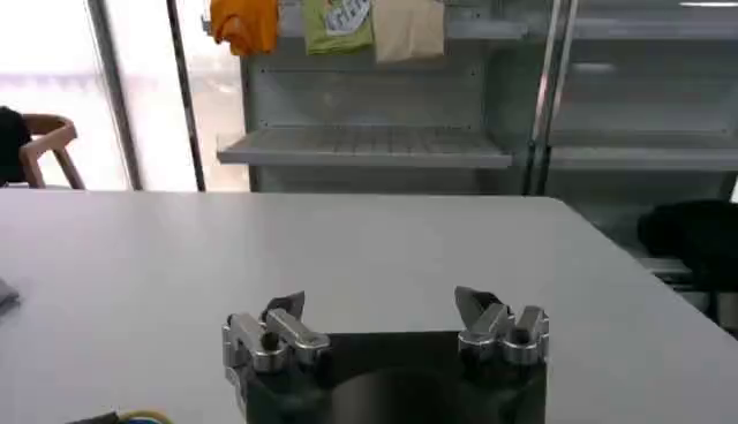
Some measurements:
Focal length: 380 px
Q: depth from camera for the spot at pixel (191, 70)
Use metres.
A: 1.66
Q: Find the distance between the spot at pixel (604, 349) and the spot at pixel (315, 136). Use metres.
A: 1.20
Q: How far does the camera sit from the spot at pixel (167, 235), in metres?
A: 0.50
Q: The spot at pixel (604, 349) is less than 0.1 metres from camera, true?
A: No.
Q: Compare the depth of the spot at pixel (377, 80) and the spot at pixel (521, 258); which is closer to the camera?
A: spot at pixel (521, 258)
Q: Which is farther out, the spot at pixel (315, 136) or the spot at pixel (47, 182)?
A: spot at pixel (47, 182)
